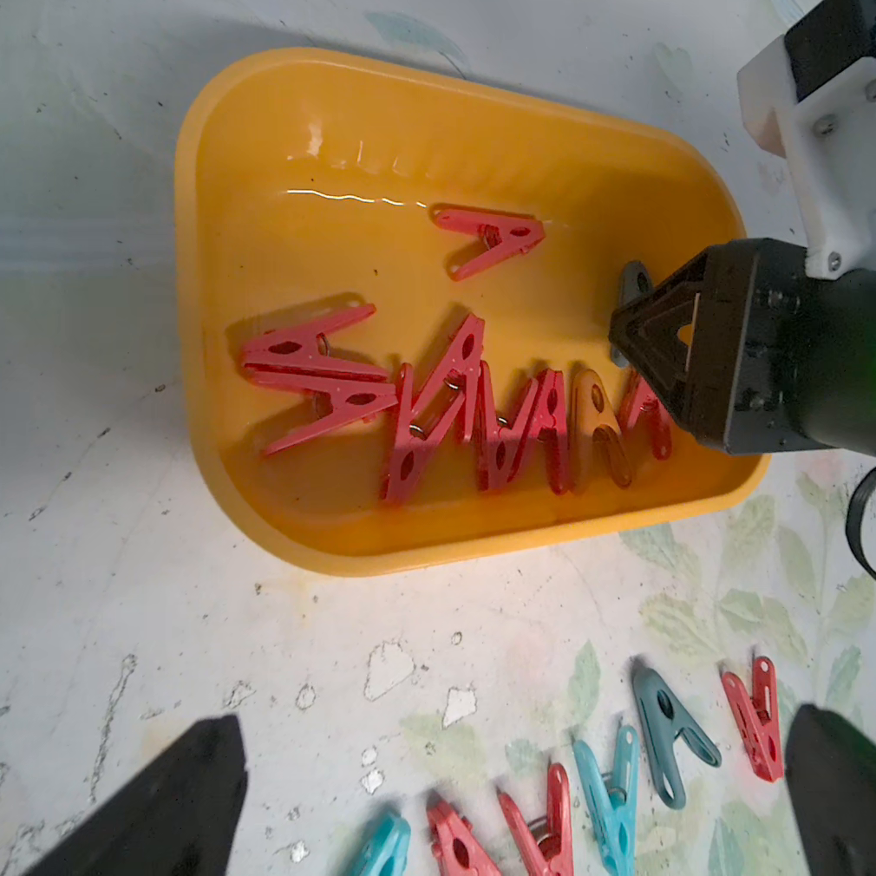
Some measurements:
<question>If the gripper moves 0.25 m in the direction it points, is it still short of the red clothespin at pixel column 755, row 711, or not?
[1] No
[2] Yes</question>
<answer>1</answer>
<question>I need to line up with the red clothespin at pixel column 755, row 711. How far sideways?
[1] 0.13 m right
[2] 0.13 m left</question>
<answer>1</answer>
<question>whats the distance to the shallow yellow-orange plastic storage box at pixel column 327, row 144 from the gripper fingers
[1] 0.02 m
[2] 0.05 m
[3] 0.10 m
[4] 0.22 m</question>
<answer>4</answer>
